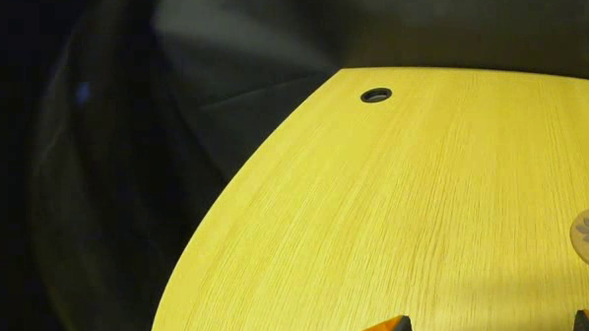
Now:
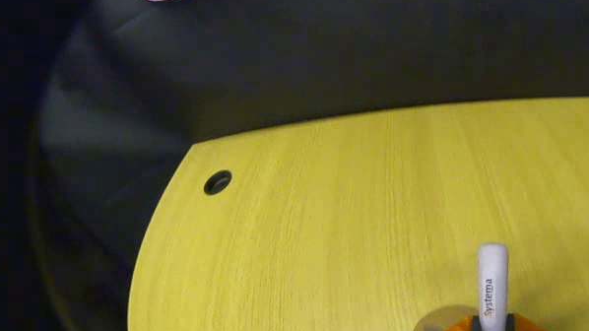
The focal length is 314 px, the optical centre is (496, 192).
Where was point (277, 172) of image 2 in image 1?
[439, 96]
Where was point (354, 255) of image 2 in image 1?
[521, 161]
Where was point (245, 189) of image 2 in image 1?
[407, 103]
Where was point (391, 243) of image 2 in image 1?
[554, 159]
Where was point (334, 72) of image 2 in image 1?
[504, 31]
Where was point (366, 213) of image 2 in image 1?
[530, 136]
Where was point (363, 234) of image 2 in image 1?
[529, 149]
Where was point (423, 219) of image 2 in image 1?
[579, 148]
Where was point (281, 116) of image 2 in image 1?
[442, 59]
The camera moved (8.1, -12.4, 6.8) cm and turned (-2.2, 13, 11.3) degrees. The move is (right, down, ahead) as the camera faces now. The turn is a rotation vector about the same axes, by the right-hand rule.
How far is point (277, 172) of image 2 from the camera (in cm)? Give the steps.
Match in image 1: (439, 96)
Lens distortion: too large to triangulate
Estimated depth ≈ 35.8 cm
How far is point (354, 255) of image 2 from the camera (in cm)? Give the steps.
Match in image 1: (521, 161)
Lens distortion: too large to triangulate
Estimated depth ≈ 29.1 cm
